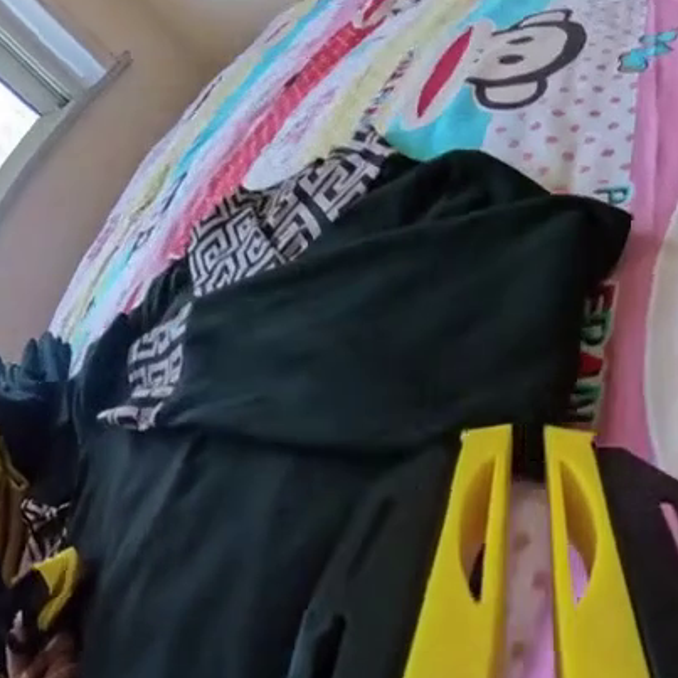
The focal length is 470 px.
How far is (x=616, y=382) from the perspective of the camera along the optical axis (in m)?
0.18

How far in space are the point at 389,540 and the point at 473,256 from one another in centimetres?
19.3

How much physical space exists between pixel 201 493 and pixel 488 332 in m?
0.21

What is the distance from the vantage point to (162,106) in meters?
1.56

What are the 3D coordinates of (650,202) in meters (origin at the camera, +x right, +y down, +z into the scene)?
(0.158, -0.083, 0.215)

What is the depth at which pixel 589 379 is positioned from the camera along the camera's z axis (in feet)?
0.61

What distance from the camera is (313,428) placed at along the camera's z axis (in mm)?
252

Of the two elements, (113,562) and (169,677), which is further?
(113,562)

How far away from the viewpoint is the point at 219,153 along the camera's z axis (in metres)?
0.74

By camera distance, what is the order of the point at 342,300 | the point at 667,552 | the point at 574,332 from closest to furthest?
the point at 667,552 → the point at 574,332 → the point at 342,300

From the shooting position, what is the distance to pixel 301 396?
269 millimetres

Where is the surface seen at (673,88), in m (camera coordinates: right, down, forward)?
(0.203, -0.187, 0.249)

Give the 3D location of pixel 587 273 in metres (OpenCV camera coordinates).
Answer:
(0.116, -0.036, 0.208)

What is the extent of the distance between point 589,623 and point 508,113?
0.35m

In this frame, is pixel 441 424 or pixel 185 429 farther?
pixel 185 429

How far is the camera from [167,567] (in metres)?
0.28

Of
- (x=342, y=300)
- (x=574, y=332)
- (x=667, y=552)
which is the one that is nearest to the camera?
(x=667, y=552)

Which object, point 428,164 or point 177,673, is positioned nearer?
point 177,673

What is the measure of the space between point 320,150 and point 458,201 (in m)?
0.24

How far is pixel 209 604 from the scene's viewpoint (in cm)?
24.4

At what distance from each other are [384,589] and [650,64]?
388mm

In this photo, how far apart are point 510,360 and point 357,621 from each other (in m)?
0.16

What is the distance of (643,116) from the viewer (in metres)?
0.25
